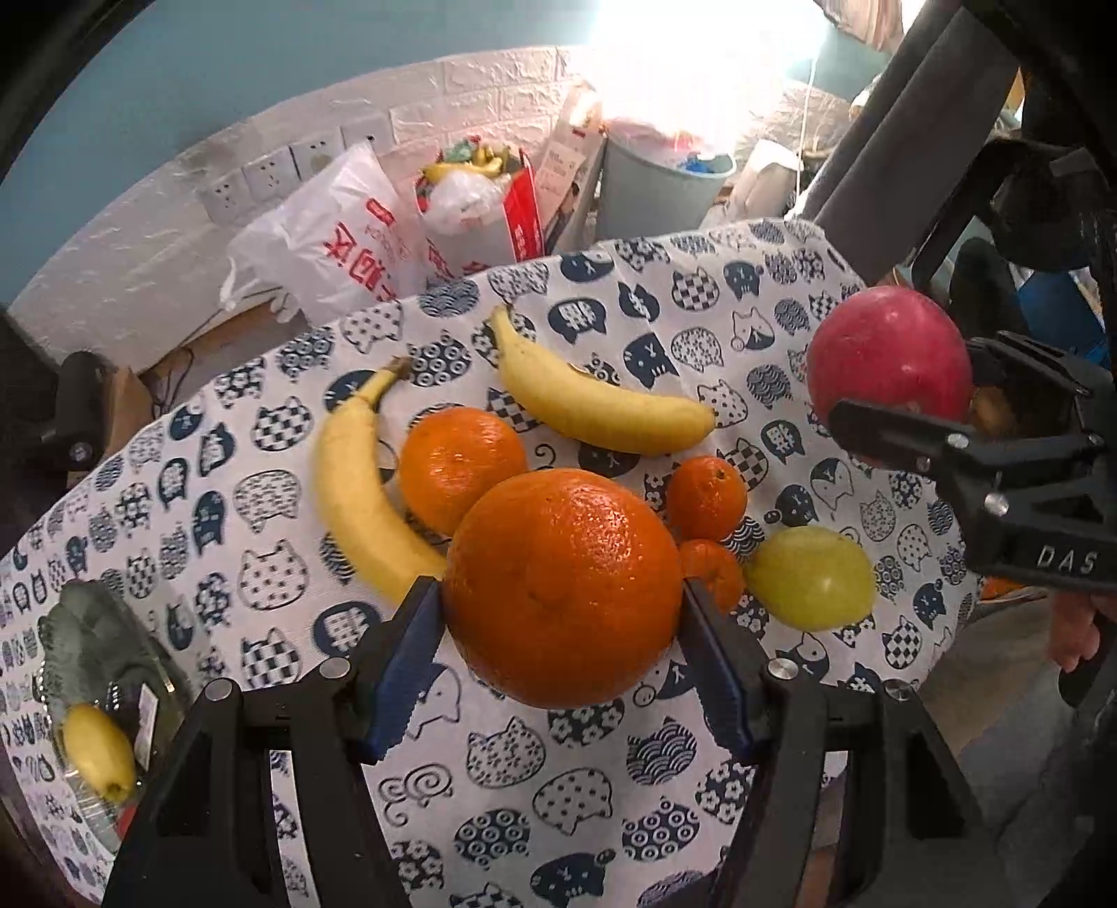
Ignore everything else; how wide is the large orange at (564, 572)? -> 2.4 in
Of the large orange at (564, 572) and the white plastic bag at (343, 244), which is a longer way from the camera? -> the white plastic bag
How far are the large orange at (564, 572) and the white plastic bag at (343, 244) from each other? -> 24.7 in
